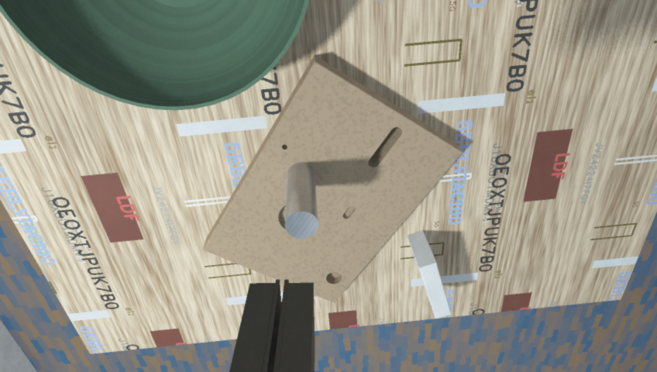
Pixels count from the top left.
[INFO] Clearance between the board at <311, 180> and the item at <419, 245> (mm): 23mm
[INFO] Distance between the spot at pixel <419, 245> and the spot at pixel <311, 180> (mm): 122mm
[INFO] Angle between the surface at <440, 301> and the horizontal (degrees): 0°
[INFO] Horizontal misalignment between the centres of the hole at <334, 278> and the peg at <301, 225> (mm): 109mm
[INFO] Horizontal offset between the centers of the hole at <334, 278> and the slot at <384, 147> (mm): 131mm
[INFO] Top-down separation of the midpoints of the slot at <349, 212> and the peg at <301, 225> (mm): 52mm
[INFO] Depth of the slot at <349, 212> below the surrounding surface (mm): 3mm
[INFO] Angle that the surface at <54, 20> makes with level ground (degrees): 55°
